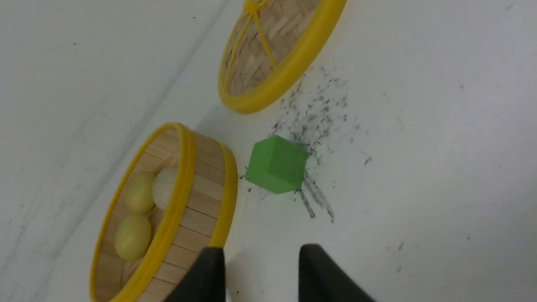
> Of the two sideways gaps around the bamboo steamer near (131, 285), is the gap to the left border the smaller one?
yes
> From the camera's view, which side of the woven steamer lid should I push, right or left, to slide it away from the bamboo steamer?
left
